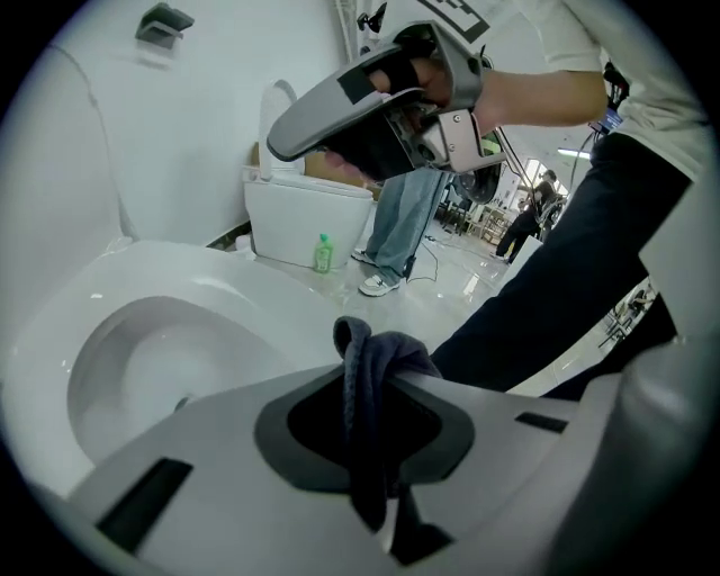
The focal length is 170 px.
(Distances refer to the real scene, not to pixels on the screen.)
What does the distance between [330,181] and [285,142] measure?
96.4 centimetres

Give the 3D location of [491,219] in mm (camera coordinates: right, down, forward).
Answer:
(2899, -1419, 3128)

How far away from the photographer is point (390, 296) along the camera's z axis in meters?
0.957

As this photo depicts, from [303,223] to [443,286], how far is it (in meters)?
1.052

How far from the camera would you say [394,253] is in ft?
2.966

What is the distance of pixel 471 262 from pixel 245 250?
2.224 meters

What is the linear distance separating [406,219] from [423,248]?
3.423 feet

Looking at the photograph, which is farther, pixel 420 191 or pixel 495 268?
pixel 495 268

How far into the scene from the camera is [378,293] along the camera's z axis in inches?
35.66

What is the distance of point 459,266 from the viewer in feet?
5.377

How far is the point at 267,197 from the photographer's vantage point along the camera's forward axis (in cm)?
72.2

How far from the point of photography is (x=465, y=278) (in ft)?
4.701

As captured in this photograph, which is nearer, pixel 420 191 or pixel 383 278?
pixel 420 191

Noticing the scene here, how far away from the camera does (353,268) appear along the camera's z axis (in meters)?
1.075

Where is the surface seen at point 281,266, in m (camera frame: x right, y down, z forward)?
(-0.450, -0.099, 0.914)

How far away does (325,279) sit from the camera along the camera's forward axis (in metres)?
0.923
